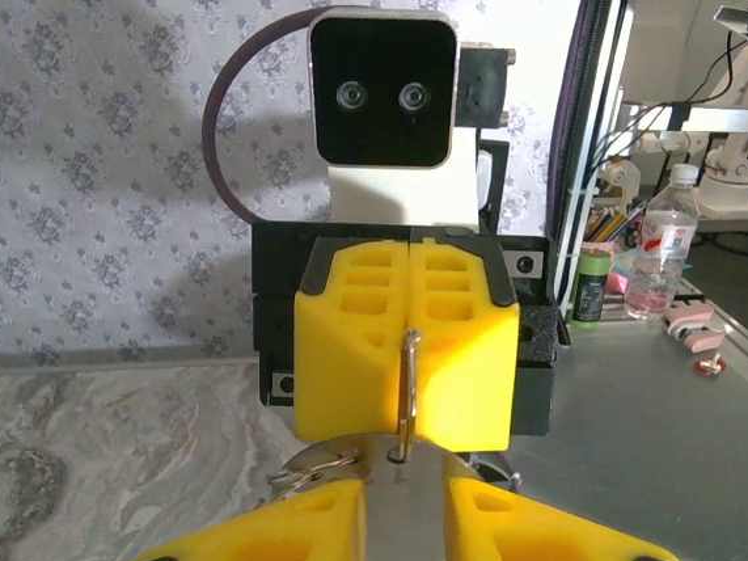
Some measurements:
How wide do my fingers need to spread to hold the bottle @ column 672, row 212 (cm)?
7.0 cm.
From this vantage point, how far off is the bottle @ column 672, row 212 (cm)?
71.2 cm.
